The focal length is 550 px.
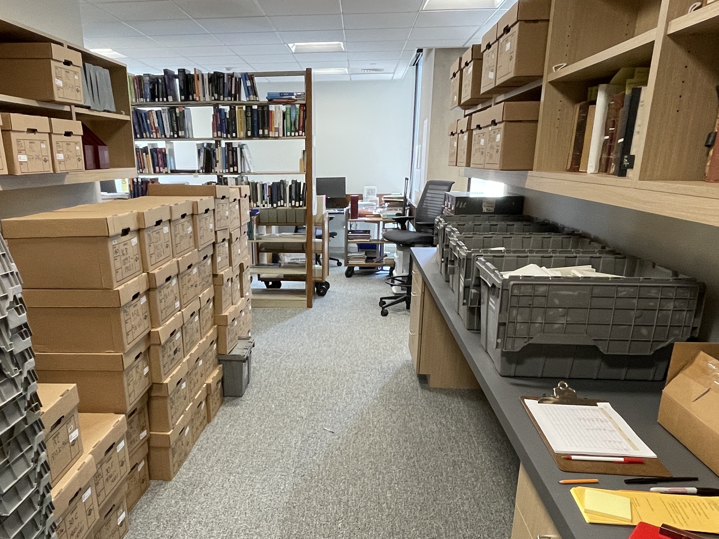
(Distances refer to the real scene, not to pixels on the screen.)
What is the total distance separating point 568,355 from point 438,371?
1842 millimetres

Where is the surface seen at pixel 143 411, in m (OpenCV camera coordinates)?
(-0.99, 0.66, 2.33)

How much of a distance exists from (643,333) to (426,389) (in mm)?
1990

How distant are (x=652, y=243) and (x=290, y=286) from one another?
445 cm

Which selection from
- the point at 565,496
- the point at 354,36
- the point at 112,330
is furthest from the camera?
the point at 354,36

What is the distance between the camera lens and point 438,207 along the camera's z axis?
670 centimetres

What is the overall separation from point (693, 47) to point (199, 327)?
236cm

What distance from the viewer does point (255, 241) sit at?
229 inches

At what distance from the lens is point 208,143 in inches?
232

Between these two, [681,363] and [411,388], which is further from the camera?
[411,388]

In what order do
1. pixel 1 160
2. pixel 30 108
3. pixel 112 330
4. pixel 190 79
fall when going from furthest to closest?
pixel 190 79, pixel 30 108, pixel 1 160, pixel 112 330

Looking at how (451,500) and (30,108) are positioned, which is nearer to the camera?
(451,500)

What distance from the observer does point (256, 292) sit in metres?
5.81

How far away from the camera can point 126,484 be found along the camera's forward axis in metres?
2.03

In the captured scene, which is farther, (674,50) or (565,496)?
(674,50)

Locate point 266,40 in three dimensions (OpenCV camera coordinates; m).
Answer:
(-1.09, -2.42, 6.46)

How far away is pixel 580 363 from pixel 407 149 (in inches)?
354

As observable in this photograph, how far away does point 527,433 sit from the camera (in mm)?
1301

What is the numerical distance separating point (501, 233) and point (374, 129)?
764 centimetres

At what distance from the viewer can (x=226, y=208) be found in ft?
11.7

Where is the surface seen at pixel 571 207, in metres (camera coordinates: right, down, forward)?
(1.11, -0.29, 3.21)

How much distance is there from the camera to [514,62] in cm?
258

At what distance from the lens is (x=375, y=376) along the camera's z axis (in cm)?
367
